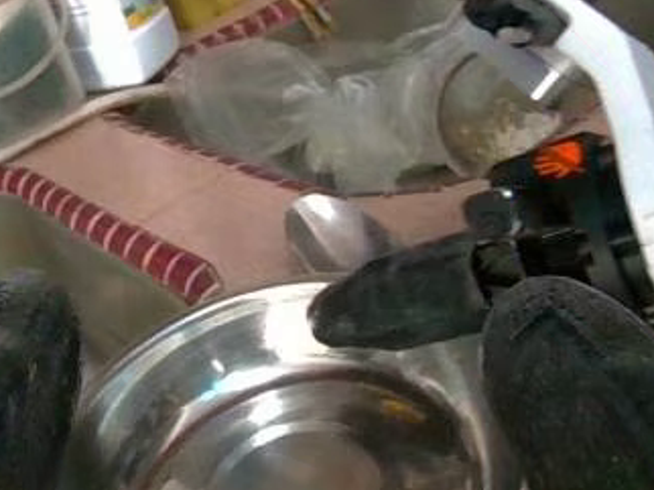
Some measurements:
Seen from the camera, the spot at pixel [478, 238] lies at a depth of 23 centimetres.
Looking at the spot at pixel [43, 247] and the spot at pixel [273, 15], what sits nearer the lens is the spot at pixel [43, 247].
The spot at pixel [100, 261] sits 43 centimetres from the camera.
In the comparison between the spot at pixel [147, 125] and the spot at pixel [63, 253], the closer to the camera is the spot at pixel [63, 253].
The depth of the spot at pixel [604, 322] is 9 centimetres.
